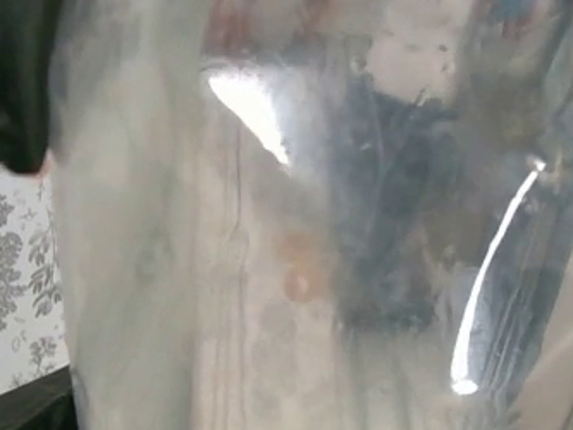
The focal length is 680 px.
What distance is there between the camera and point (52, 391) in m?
0.108

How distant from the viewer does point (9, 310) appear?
20.07 inches

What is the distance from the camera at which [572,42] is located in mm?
68

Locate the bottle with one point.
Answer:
(391, 265)

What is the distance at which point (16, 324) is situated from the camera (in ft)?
1.645
